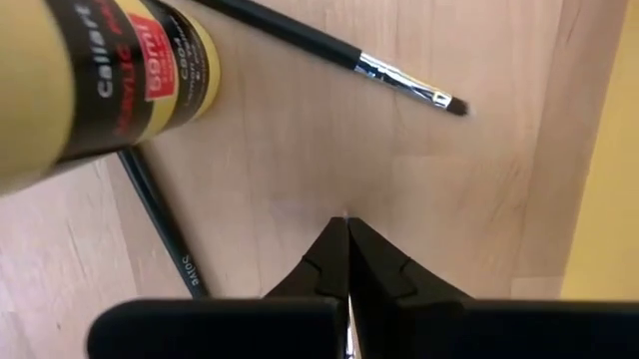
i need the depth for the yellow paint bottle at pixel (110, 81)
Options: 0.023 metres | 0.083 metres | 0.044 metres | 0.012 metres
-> 0.044 metres
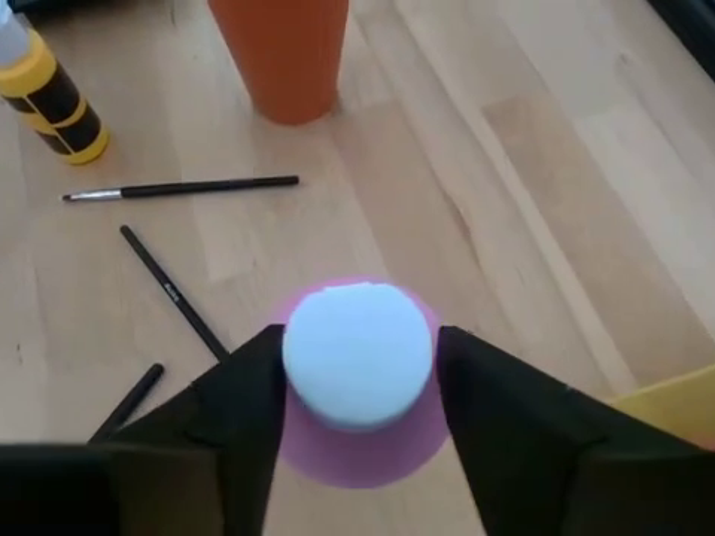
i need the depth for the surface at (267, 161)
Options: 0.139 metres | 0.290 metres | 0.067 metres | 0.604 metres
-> 0.290 metres
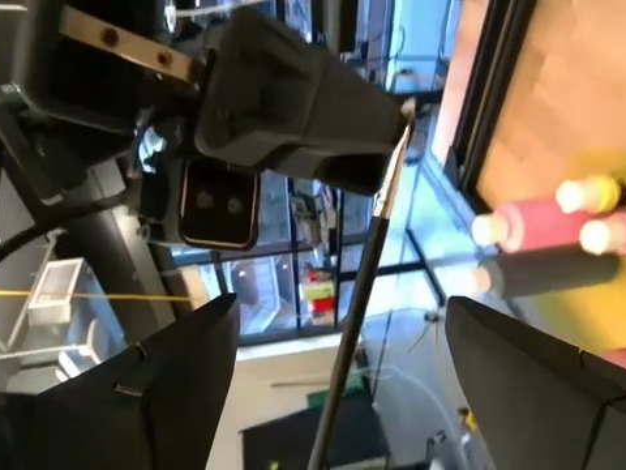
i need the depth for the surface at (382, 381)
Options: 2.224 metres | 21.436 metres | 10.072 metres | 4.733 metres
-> 4.733 metres
